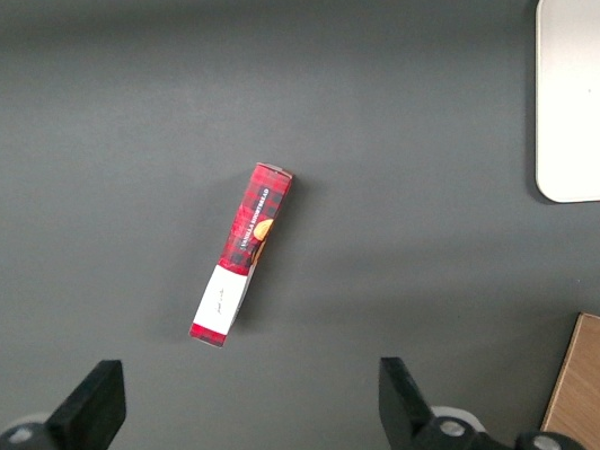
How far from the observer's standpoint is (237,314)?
1.785 feet

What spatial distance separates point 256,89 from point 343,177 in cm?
15.4

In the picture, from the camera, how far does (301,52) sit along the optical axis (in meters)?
0.534

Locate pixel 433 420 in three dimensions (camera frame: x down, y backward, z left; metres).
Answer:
(0.046, -0.106, -0.032)

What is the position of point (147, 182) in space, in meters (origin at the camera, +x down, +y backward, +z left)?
(-0.055, -0.551, 0.196)

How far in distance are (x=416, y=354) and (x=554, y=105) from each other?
359mm

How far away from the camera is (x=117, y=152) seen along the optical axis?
545 millimetres

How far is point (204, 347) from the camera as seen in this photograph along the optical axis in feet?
1.925

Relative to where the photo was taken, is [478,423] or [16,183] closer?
[16,183]

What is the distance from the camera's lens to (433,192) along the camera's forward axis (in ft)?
1.832

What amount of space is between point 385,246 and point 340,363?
0.169 meters

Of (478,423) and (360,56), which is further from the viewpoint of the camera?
(478,423)

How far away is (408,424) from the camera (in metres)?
0.109

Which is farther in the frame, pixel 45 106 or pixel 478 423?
pixel 478 423

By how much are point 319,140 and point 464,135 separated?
0.179m

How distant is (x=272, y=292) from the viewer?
1.880ft

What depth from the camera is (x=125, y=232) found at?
0.559m

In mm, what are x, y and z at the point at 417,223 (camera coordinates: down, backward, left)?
(-2, -563, -149)

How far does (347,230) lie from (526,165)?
237 millimetres

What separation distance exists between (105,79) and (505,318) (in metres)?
0.597

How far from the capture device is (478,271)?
0.574 meters
